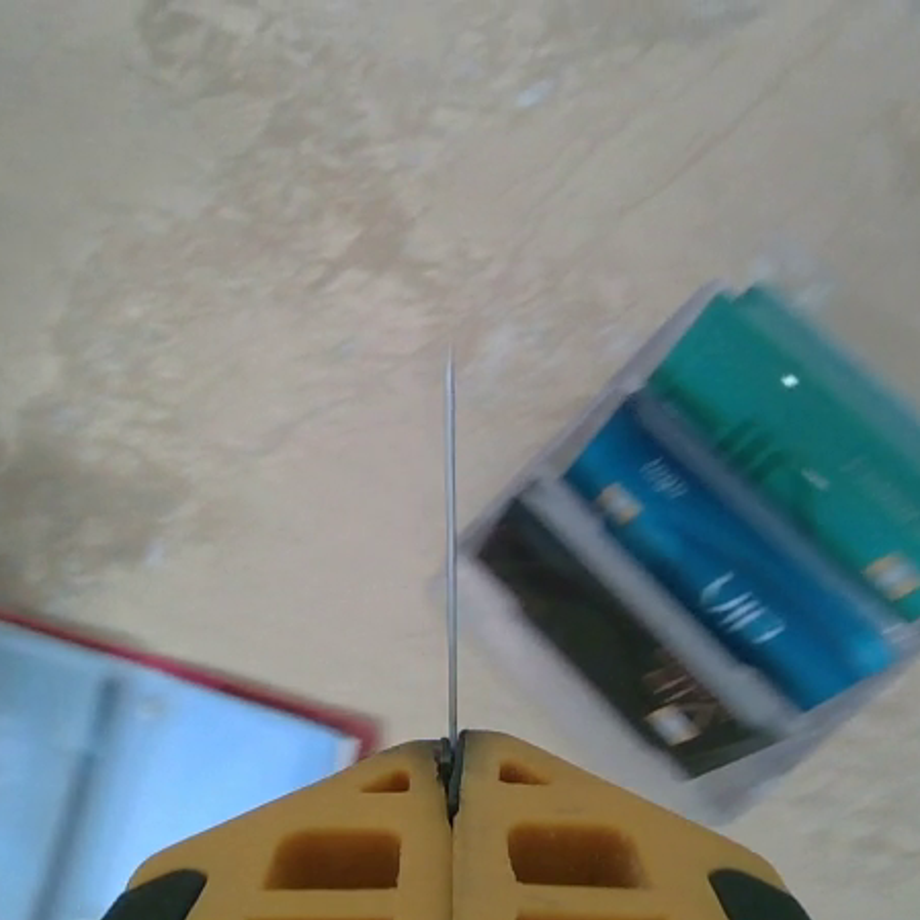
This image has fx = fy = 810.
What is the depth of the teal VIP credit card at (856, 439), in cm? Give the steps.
Physical size ≈ 4.0 cm
Endpoints: (789, 519), (894, 396)
Size in the image = √((894 − 789)² + (519 − 396)²) = 162 px
Distance from the camera = focal length × physical size / size in the image = 810 × 4.0 / 162 = 20.0 cm
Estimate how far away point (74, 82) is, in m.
0.324
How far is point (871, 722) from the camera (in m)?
0.248
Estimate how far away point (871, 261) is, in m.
0.271
